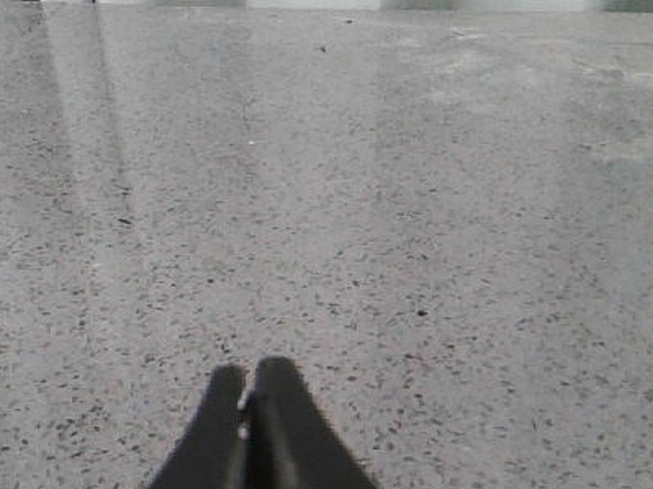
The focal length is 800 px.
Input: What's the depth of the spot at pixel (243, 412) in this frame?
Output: Roughly 9.7cm
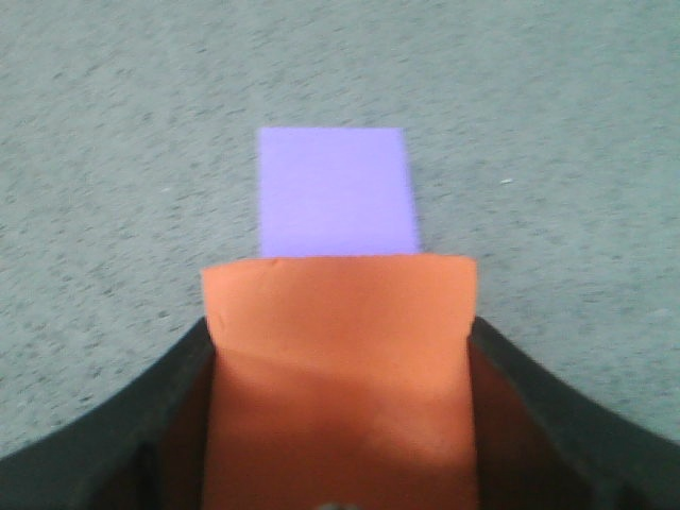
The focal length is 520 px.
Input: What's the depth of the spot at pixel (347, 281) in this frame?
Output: Roughly 10.6cm
